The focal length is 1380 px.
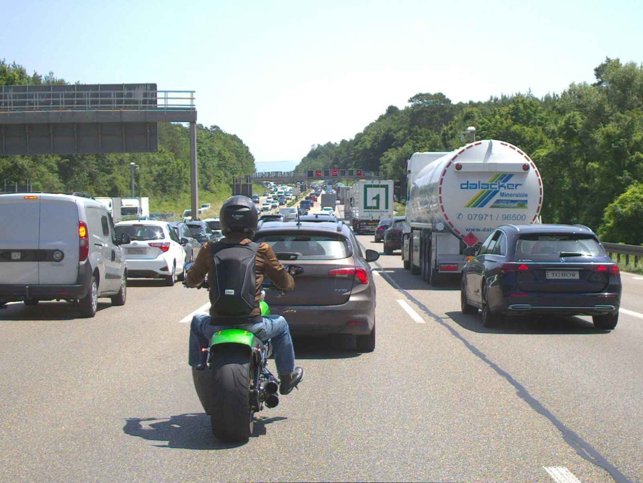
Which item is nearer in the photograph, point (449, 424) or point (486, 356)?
point (449, 424)

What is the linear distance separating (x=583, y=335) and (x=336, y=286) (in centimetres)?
483

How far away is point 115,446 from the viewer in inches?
357

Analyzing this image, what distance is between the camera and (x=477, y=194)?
30661 mm

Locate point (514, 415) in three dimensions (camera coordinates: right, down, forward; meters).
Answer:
(1.51, 1.35, 10.73)

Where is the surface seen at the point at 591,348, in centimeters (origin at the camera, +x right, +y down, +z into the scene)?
(323, 127, 1645)

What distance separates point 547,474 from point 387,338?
9.40 m

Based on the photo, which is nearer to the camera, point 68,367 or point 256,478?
point 256,478

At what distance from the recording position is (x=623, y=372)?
1380 centimetres

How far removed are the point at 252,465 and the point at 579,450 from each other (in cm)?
227

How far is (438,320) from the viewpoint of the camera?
20.6 metres

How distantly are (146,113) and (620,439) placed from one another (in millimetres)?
71671

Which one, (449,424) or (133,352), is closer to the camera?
(449,424)

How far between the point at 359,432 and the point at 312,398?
5.33ft

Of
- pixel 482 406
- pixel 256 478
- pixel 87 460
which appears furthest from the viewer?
pixel 482 406

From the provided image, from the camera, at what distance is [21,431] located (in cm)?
975

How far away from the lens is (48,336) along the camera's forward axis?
17.5m

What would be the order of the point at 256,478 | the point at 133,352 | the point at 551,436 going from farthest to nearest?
the point at 133,352 > the point at 551,436 > the point at 256,478

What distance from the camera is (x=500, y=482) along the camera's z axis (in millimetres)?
7960

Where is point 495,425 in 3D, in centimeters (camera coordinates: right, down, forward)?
(129, 135, 1015)

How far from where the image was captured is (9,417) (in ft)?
34.3

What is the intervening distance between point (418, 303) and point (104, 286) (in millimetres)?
6686

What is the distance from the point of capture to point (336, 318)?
1474 centimetres
